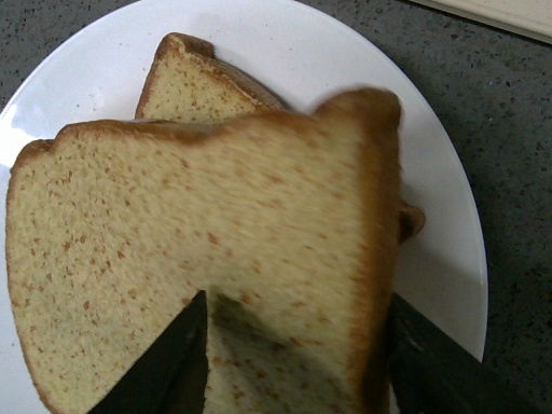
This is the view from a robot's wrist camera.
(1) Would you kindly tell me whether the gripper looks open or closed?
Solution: The gripper looks open, as its two fingers are apart.
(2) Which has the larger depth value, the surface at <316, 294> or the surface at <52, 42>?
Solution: the surface at <52, 42>
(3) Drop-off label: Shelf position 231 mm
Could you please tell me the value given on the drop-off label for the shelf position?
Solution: The shelf position on the label is 231 mm.
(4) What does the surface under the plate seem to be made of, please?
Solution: It seems to be made of speckled stone or a stone-like material.
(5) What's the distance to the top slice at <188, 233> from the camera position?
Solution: 10.8 centimetres
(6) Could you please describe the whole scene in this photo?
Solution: Slices of bread with brown crusts are on a round white plate, with one large slice in front covering much of the others. The plate is on a dark, speckled surface, and the edge of a pale beige object shows at the top right. Two dark gripper fingers reach in from the bottom.
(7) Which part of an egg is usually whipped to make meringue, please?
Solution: The egg white
